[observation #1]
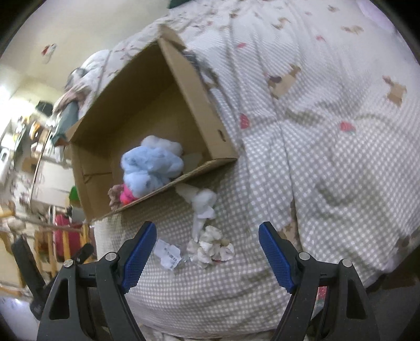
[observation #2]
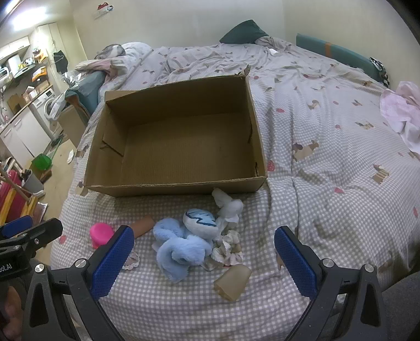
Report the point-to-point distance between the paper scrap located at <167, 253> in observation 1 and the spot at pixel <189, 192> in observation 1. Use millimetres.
approx. 111 millimeters

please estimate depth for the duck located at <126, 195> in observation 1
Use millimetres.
approx. 263 millimeters

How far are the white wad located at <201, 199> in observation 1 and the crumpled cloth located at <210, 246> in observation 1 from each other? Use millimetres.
approx. 55 millimeters

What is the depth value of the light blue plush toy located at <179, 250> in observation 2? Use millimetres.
approx. 163 millimeters

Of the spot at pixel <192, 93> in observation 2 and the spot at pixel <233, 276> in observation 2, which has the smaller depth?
the spot at pixel <233, 276> in observation 2

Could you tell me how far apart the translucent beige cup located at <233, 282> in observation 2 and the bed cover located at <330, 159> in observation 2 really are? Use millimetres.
approx. 295 millimeters

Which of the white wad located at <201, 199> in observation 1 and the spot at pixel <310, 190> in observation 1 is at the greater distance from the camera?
the white wad located at <201, 199> in observation 1

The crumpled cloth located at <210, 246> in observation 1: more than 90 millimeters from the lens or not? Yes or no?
yes

